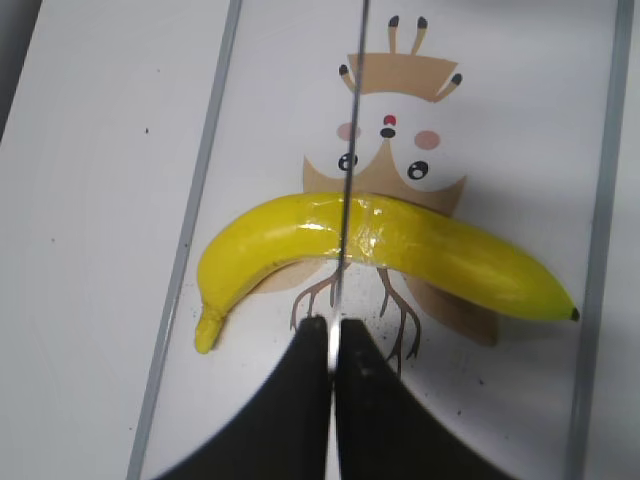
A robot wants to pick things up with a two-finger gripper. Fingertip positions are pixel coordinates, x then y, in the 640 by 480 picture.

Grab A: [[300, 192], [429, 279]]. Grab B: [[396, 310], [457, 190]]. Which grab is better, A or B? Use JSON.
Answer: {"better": "B", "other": "finger_hits_object"}

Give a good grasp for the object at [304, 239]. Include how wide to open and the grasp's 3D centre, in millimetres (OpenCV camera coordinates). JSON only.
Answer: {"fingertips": [[351, 178], [365, 293]], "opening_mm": 61, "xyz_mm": [18, 5, 255]}

